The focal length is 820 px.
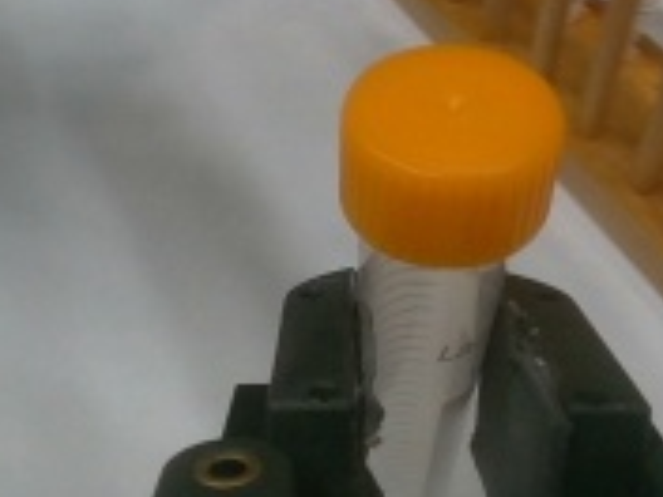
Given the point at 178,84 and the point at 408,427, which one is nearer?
the point at 408,427

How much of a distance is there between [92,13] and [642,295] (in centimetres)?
25.5

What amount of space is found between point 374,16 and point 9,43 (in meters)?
0.153

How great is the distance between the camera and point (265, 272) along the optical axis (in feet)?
0.860

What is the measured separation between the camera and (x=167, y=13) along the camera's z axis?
1.182 feet

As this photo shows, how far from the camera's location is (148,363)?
240 millimetres

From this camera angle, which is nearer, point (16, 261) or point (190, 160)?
point (16, 261)

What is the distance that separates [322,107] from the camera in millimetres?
317

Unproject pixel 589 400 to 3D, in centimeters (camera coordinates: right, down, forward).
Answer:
(2.3, 1.4, 7.3)

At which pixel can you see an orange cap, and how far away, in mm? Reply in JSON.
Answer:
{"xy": [446, 148], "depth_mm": 60}

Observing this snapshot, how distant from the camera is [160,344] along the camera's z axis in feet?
0.801

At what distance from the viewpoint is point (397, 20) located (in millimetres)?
354

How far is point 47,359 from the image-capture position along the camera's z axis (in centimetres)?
24.2

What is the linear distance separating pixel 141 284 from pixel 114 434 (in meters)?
0.054

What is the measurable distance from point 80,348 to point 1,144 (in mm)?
103

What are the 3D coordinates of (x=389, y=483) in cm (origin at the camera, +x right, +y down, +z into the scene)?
(0.8, 3.1, 10.5)

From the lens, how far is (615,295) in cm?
25.4

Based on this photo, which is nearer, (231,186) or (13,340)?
(13,340)
